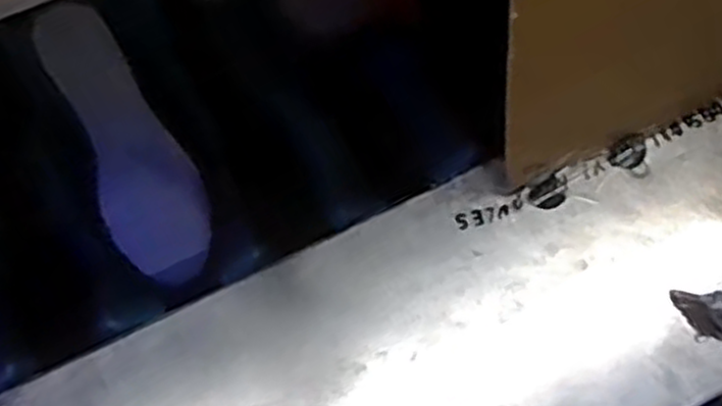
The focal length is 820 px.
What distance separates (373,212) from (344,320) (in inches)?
3.42

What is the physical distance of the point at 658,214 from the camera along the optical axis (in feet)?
1.992

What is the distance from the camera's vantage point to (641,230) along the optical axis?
0.603 m

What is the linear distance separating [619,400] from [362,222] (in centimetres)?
23.2

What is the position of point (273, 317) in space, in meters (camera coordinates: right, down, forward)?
(-0.061, 0.084, 0.621)

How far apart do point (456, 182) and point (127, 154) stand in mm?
255

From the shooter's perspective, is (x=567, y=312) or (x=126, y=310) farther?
(x=126, y=310)

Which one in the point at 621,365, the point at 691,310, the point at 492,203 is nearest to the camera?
the point at 691,310

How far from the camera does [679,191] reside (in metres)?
0.614

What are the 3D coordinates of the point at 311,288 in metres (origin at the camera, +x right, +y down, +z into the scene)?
(-0.034, 0.063, 0.626)

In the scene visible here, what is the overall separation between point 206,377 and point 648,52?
17.16 inches

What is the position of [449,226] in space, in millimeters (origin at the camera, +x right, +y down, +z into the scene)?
(68, 18, 623)

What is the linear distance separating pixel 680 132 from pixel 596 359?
20.3cm

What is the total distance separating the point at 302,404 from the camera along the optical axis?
590 mm

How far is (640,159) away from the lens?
628 mm

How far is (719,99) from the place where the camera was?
2.097 feet

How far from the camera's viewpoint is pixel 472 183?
0.637 meters

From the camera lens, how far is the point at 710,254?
58.5 cm

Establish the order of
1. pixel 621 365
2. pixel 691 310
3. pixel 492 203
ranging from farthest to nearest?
pixel 492 203 > pixel 621 365 > pixel 691 310

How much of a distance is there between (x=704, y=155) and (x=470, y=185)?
190 millimetres

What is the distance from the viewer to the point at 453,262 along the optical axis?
2.005 feet

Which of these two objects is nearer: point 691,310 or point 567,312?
point 691,310

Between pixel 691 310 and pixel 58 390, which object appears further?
pixel 58 390
